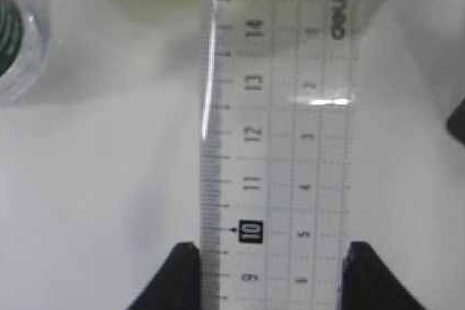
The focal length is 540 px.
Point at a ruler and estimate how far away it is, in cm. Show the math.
Location: (280, 2)
Endpoints: (201, 185), (348, 186)
Apparent span = √((348 − 201)² + (186 − 185)²) = 147 px
Actual span ≈ 3.2 cm
Distance = focal length × actual span / apparent span = 540 × 3.2 / 147 = 11.8 cm
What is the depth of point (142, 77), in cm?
29.5
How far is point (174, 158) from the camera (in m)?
0.287
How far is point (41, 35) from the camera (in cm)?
29.6
